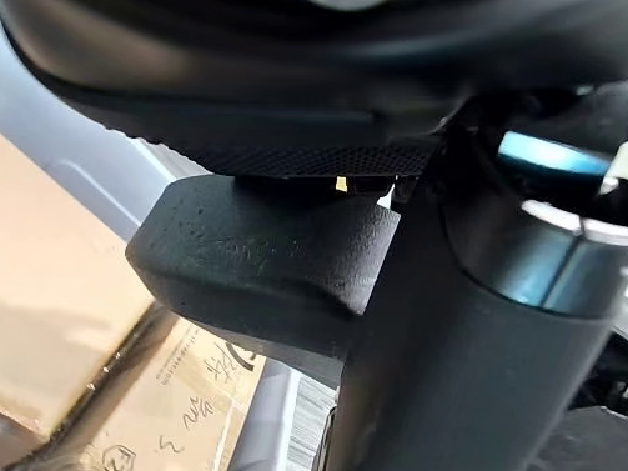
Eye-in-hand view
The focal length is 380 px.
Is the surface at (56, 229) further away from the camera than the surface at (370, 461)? Yes.
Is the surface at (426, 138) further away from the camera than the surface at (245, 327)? No.
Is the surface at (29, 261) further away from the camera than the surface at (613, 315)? Yes.
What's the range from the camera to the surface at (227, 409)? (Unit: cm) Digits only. 43.2
